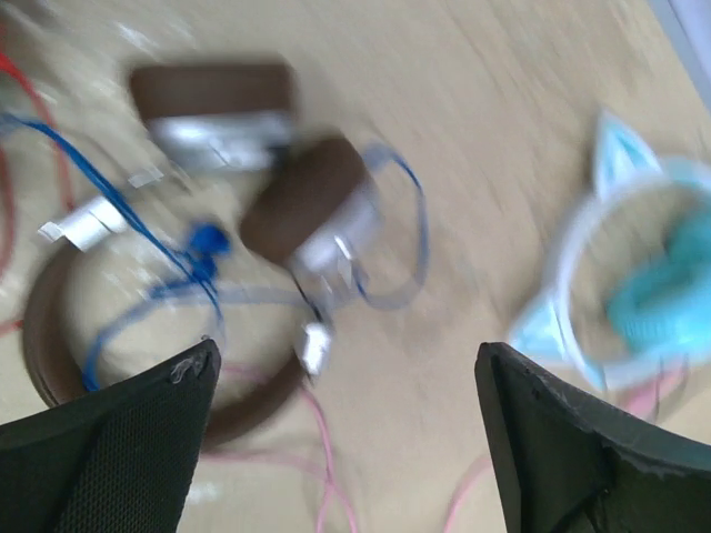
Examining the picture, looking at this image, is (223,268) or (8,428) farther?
(223,268)

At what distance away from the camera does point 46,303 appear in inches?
9.49

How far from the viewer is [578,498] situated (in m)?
0.081

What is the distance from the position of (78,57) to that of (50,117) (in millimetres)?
32

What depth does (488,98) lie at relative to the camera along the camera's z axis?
302 millimetres

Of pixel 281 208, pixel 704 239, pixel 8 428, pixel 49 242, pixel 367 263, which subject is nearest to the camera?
pixel 8 428

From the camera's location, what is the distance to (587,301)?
365mm

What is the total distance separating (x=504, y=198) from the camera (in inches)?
12.70

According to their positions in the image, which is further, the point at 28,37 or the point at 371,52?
the point at 371,52

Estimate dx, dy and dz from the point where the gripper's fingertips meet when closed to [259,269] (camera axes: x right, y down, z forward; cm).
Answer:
(-5.8, -2.5, 14.1)

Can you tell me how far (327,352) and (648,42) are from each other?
12.26 inches

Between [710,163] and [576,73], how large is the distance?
155 millimetres

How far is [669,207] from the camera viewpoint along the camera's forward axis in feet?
1.201

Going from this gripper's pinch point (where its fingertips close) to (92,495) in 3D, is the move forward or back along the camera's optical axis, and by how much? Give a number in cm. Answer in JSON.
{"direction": "back", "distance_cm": 6.4}

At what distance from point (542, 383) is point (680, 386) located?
42.1 cm

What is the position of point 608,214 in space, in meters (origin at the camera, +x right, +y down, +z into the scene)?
(0.192, -0.039, 0.350)

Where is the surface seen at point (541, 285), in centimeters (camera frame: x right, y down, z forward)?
(13.9, 1.4, 34.7)

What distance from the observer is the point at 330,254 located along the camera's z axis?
23.2cm

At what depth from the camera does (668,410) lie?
0.427 m

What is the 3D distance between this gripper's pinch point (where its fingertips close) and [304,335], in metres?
0.126

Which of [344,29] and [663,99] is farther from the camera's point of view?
[663,99]

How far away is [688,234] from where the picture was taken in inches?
13.67

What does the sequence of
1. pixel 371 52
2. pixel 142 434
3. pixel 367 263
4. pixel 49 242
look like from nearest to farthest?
pixel 142 434
pixel 49 242
pixel 371 52
pixel 367 263

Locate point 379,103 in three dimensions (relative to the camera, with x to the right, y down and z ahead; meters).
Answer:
(0.015, -0.097, 0.284)

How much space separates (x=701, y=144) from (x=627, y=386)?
20.9 centimetres

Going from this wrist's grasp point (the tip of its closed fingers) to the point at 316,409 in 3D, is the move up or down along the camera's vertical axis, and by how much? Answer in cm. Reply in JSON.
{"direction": "down", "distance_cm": 7.0}

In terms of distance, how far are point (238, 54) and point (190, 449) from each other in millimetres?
208
